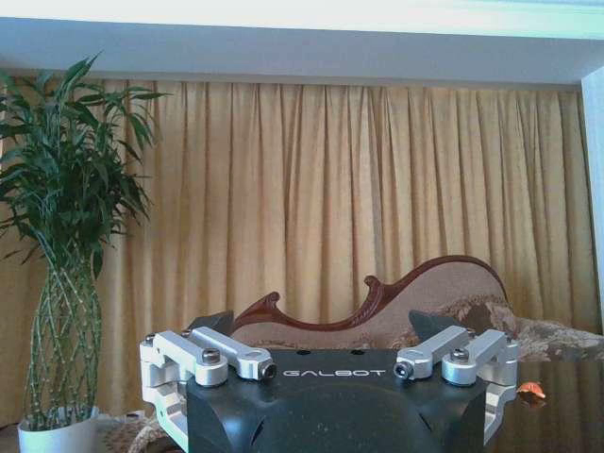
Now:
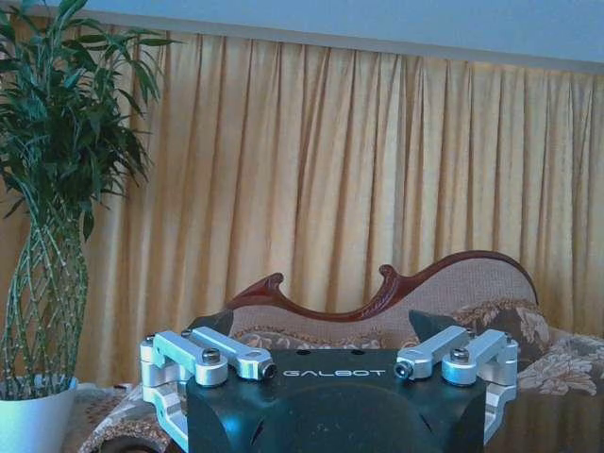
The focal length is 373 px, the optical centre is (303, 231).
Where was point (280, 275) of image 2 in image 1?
[276, 293]
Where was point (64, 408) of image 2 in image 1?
[87, 437]
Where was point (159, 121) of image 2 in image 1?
[152, 162]
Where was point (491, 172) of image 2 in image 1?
[456, 183]
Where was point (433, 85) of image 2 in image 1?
[397, 111]
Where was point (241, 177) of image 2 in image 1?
[231, 208]
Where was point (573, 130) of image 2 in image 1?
[524, 141]
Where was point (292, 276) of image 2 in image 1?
[286, 294]
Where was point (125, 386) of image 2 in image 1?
[136, 413]
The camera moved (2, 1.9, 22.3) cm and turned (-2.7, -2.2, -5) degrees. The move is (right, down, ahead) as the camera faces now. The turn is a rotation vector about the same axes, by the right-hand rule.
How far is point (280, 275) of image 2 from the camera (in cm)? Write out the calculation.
Same point in image 1: (276, 293)
Lens distortion: small
With the camera's turn undone = (276, 293) rotated by (2.7, 2.2, 5) degrees = (286, 273)
Disparity in x = 286 - 280 = 6 px, too small to triangulate
Depth by eye ≈ 187.5 cm
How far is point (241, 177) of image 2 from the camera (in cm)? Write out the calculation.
Same point in image 1: (231, 208)
Lens distortion: small
With the camera's turn undone = (231, 208) rotated by (2.7, 2.2, 5) degrees = (248, 185)
Disparity in y = 185 - 177 = 8 px, too small to triangulate
Depth by eye ≈ 239.5 cm
